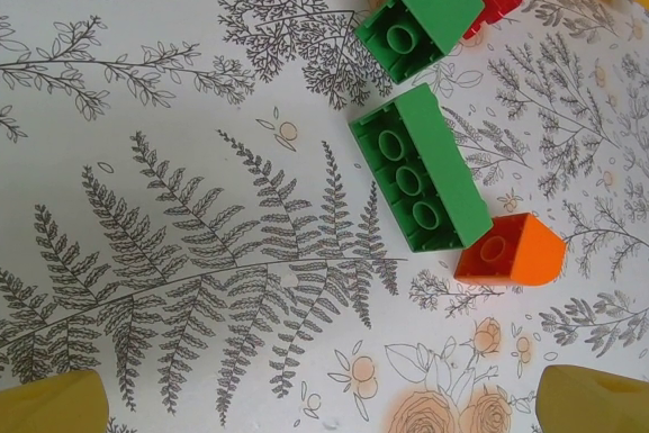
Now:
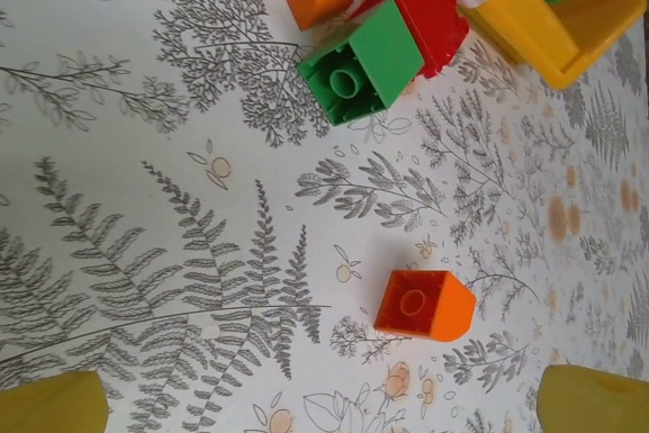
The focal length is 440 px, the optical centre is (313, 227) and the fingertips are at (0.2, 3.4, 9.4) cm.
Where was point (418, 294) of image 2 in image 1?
[498, 240]
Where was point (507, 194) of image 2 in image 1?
[609, 141]
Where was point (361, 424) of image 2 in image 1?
[449, 378]
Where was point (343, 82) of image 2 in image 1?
[400, 38]
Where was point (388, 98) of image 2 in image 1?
[446, 45]
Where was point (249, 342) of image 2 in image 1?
[326, 291]
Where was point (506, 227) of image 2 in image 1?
[610, 178]
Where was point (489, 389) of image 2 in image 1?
[601, 353]
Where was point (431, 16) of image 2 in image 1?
out of view
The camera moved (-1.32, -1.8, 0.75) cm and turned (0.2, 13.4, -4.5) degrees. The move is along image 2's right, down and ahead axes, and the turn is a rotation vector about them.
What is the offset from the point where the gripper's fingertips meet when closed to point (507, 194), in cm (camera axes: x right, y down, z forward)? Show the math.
Match in image 1: (609, 141)
Lens distortion: small, but there's too little parallax to triangulate reliably
Depth ≈ 30.8 cm
Right of the camera = (x - centre x) × depth / focal length = (507 - 313) × 30.8 / 440 = 13.6 cm
Down from the camera = (y - centre y) × depth / focal length = (194 - 227) × 30.8 / 440 = -2.3 cm
Offset = (right, down, depth) - fingertips = (13.6, -2.3, 30.8) - (0.2, 3.4, 9.4) = (13.4, -5.7, 21.4) cm
Is that point where the fingertips would close? no
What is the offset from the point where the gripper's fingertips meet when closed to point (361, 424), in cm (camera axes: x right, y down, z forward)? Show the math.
Match in image 1: (449, 378)
Lens distortion: small
Without the rotation = (449, 378) rotated by (-0.2, -13.4, 4.5) degrees = (331, 380)
Disparity in y = 380 - 424 = -44 px
Pixels from centre = 380 - 227 = 153 px
Depth = (focal length × move down - pixels from centre × move ahead) / disparity = (440 × (-1.8) - 153 × 0.75) / (-44) = (-792 - 114.75) / (-44) = -906.75 / (-44) = 20.6 cm
Right of the camera = (x - centre x) × depth / focal length = (361 - 313) × 20.6 / 440 = 2.2 cm
Down from the camera = (y - centre y) × depth / focal length = (424 - 227) × 20.6 / 440 = 9.2 cm
Offset = (right, down, depth) - fingertips = (2.2, 9.2, 20.6) - (0.2, 3.4, 9.4) = (2.0, 5.8, 11.2) cm
Is that point where the fingertips would close? no
